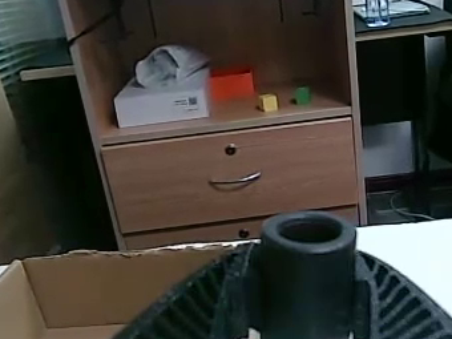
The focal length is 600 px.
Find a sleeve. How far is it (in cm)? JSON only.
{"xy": [307, 337], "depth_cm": 12.5}
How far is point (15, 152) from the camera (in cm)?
111.3
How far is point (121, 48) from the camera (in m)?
1.104
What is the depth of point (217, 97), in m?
1.117
